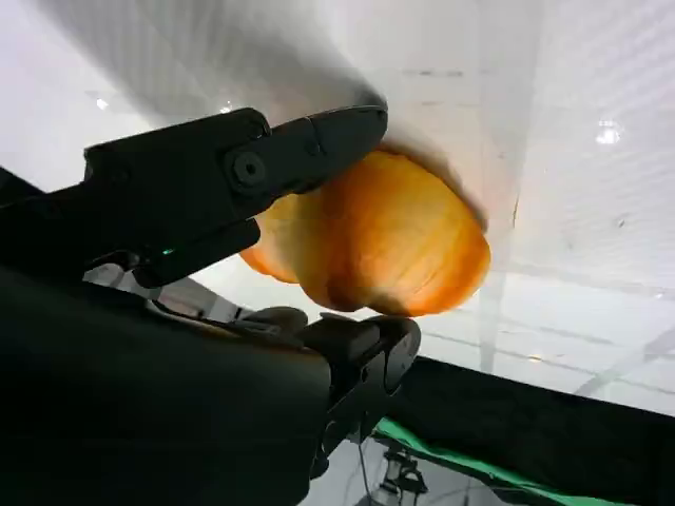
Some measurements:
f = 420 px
Q1. Locate the bread with one point.
A1. (385, 237)

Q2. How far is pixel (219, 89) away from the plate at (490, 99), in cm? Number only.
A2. can't see any plate

